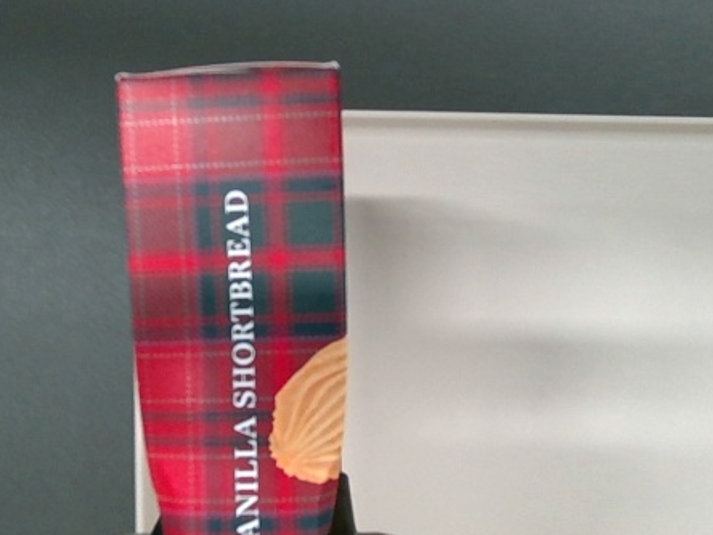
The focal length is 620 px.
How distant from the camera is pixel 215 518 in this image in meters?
0.113

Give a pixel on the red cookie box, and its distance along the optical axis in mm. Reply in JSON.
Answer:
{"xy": [238, 309], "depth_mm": 112}

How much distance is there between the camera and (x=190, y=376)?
11.2cm

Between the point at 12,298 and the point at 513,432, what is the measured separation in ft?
0.821

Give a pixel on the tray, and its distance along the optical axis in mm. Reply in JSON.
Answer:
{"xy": [588, 389], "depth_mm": 312}

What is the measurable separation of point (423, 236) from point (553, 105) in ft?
0.291

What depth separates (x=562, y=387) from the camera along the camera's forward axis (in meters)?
0.310

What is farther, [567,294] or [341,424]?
[567,294]

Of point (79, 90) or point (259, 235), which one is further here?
point (79, 90)

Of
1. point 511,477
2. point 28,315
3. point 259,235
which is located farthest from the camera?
point 511,477

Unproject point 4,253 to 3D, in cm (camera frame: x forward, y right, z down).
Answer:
(28.2, -16.7, -0.7)

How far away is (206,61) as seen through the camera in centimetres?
29.3

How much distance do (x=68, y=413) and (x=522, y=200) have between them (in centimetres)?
24.1

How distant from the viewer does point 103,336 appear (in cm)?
28.7

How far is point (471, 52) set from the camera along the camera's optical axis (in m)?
0.307

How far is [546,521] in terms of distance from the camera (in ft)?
1.014

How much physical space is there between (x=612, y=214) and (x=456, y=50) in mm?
109

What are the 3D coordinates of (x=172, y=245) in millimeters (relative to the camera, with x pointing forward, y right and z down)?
(111, -33, -4)

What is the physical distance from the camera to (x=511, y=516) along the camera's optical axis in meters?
0.307
